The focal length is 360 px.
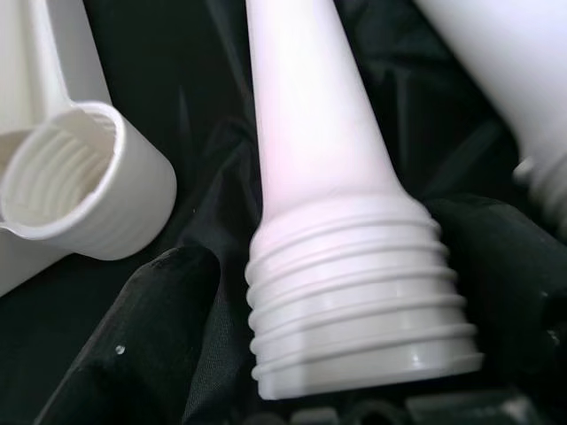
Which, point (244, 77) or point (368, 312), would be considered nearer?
point (368, 312)

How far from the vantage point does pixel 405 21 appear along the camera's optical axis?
0.127m

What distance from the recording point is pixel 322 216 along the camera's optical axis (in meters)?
0.070

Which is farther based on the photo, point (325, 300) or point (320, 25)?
point (320, 25)

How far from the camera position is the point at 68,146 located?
0.116m

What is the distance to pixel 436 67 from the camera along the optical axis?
119 millimetres

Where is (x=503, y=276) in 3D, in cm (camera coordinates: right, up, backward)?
(3.9, -1.2, -6.3)

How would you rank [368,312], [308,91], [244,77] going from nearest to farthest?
[368,312] < [308,91] < [244,77]

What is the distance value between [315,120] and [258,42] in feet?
0.135

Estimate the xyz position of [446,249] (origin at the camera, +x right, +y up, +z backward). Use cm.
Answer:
(3.4, -0.9, -7.4)

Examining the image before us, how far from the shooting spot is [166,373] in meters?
0.066

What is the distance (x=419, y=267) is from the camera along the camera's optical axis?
0.066 metres

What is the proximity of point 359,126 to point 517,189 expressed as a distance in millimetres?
46

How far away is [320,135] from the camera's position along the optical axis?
8.6 centimetres

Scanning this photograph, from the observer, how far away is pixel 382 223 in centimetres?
6.9

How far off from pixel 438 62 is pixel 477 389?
100 millimetres

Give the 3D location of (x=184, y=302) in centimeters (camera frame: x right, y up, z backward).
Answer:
(-2.1, -1.9, -7.4)

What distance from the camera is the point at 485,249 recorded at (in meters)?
0.068

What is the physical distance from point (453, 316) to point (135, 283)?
0.062 m

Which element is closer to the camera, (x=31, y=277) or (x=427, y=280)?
(x=427, y=280)

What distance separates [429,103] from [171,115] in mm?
97

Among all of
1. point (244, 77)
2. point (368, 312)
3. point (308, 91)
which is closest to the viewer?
point (368, 312)

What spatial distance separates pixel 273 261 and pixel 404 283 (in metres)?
0.025
